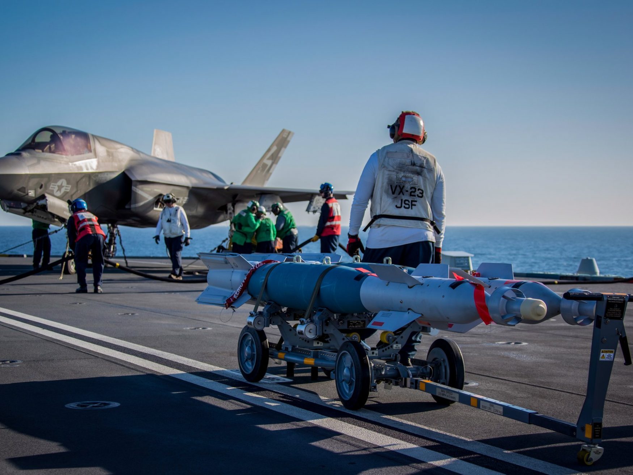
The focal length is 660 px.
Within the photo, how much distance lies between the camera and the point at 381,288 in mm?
4951

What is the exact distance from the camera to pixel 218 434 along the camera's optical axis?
4294 millimetres

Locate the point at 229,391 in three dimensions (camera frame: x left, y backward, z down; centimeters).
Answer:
(73, -554, 130)

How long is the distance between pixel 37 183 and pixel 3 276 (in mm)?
2666

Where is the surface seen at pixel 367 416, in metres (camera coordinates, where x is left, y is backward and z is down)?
(-0.37, -4.79, 1.30)

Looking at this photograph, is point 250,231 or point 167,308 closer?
point 167,308

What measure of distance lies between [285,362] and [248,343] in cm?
121

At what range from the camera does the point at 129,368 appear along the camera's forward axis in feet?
20.9

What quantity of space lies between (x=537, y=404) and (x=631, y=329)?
5.65 meters

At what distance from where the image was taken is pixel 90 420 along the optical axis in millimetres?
4570

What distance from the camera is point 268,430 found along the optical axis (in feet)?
14.4

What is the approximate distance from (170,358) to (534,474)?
14.0 feet

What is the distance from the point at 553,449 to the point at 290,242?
15.7 meters

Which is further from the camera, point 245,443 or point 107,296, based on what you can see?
point 107,296

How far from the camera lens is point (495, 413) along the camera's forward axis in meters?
4.10

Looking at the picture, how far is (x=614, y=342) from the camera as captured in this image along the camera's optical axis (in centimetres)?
362

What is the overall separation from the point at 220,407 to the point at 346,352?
1.06 metres

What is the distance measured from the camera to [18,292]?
14.1 m

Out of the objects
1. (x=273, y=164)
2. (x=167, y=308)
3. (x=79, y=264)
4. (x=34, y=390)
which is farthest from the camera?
(x=273, y=164)

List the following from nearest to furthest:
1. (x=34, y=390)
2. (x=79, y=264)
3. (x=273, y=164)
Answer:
1. (x=34, y=390)
2. (x=79, y=264)
3. (x=273, y=164)

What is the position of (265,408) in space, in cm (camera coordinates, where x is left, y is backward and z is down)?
(39, -501, 130)

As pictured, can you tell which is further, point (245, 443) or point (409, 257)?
point (409, 257)

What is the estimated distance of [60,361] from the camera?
6657 millimetres
